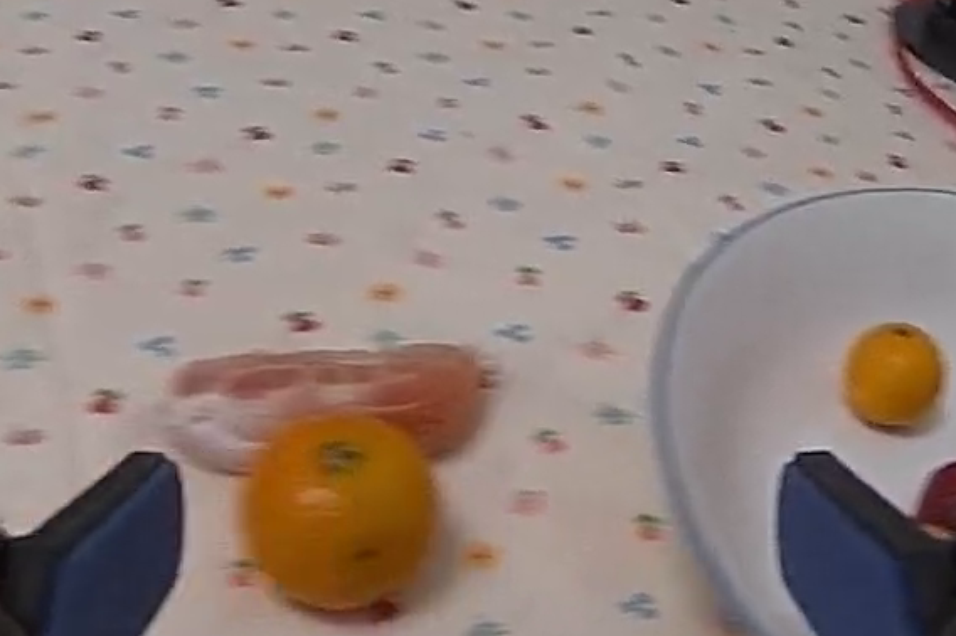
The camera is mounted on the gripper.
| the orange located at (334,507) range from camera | 22 cm |
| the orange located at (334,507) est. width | 4 cm |
